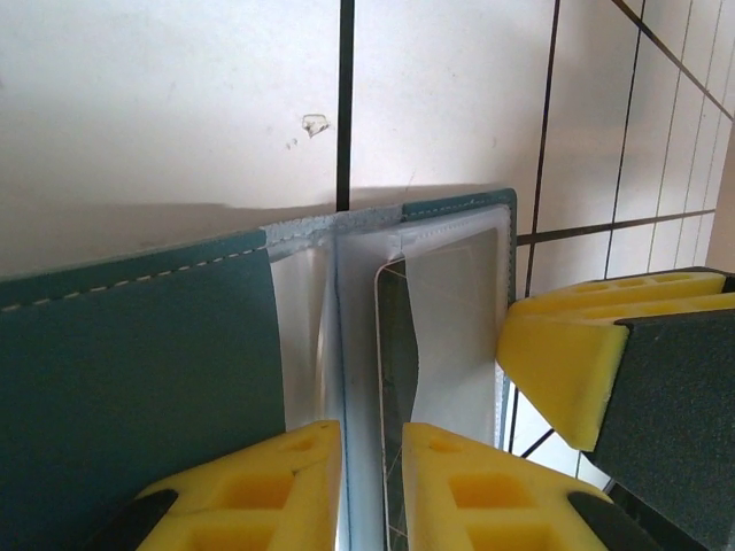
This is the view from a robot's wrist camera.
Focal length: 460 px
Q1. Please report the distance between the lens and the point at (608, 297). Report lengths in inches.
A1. 5.5 in.

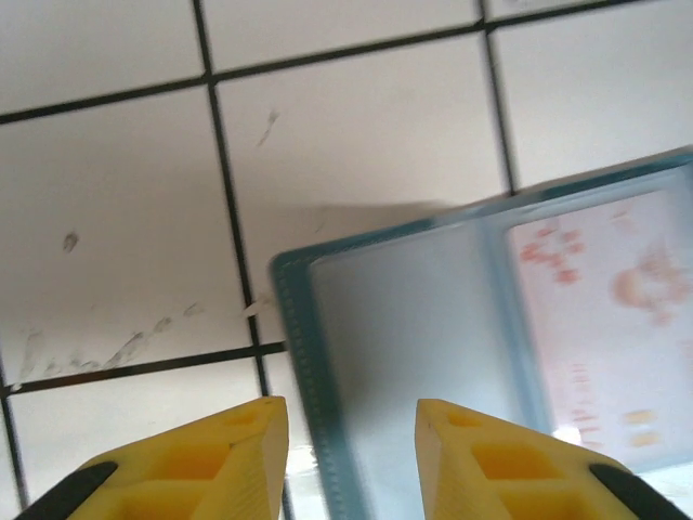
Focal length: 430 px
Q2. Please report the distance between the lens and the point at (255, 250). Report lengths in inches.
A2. 6.1 in.

